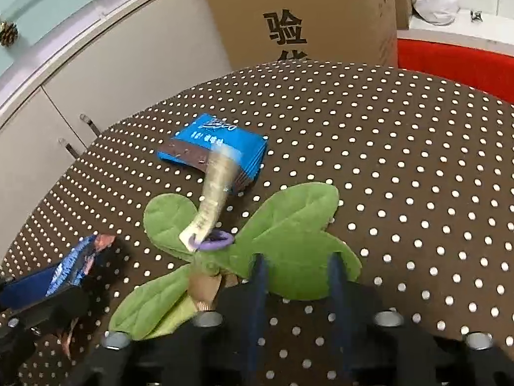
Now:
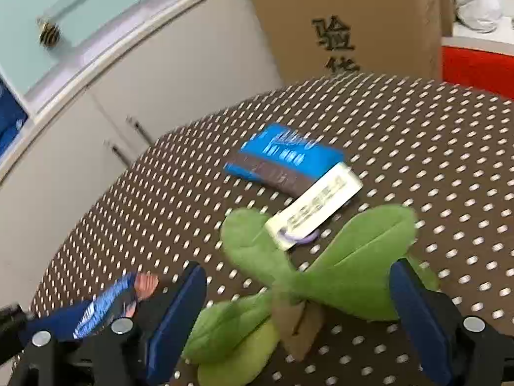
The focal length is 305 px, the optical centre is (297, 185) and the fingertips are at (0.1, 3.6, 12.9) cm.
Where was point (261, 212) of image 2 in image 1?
[185, 196]
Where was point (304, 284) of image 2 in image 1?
[221, 258]
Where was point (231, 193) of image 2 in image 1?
[161, 180]
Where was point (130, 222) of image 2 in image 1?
[72, 214]
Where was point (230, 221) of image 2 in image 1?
[150, 207]
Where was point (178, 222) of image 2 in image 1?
[113, 210]
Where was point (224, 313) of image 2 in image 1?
[148, 291]
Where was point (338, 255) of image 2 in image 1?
[256, 231]
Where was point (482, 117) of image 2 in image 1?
[430, 101]
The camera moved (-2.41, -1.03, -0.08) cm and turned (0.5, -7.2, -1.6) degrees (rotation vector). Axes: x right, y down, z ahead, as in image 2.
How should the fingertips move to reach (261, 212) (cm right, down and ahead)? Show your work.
Match in image 1: (185, 196)
Lens distortion: too large to triangulate
Depth by eye ≈ 18.8 cm
Right of the camera = (x − centre x) × depth / focal length = (261 − 297) × 18.8 / 305 = -2.2 cm
Down from the camera = (y − centre y) × depth / focal length = (212 − 185) × 18.8 / 305 = 1.7 cm
Offset = (right, down, depth) − fingertips = (-2.2, 1.7, 18.8) − (0.1, 3.6, 12.9) = (-2.3, -1.9, 5.9) cm
If I closed now, would that point be between the fingertips? no
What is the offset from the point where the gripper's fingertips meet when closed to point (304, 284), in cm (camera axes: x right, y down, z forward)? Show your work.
Match in image 1: (221, 258)
Lens distortion: too large to triangulate
Depth by eye ≈ 13.8 cm
Right of the camera = (x − centre x) × depth / focal length = (304 − 297) × 13.8 / 305 = 0.3 cm
Down from the camera = (y − centre y) × depth / focal length = (284 − 185) × 13.8 / 305 = 4.5 cm
Offset = (right, down, depth) − fingertips = (0.3, 4.5, 13.8) − (0.1, 3.6, 12.9) = (0.2, 0.9, 0.9) cm
If I closed now, would that point be between the fingertips? maybe
